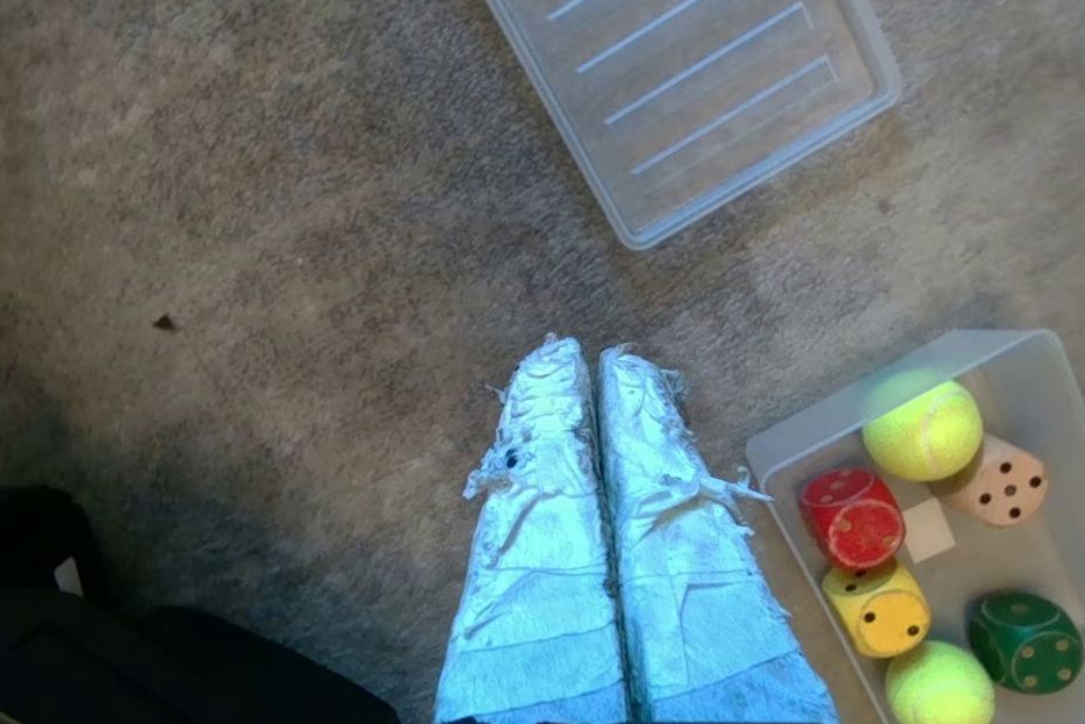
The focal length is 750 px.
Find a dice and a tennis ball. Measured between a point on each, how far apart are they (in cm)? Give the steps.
Dice: at (1021, 629), depth ≈ 48.0 cm
Tennis ball: at (939, 687), depth ≈ 48.1 cm
Gap across the image ≈ 6.5 cm
Depth gap = 48.1 - 48.0 = 0.1 cm
Distance = √(gap across the image² + depth gap²) = √(6.5² + 0.1²) = 6.5 cm
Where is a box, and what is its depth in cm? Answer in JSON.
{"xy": [1063, 557], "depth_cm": 49.6}
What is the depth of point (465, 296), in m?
0.476
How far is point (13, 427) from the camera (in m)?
0.500
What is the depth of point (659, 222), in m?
0.456
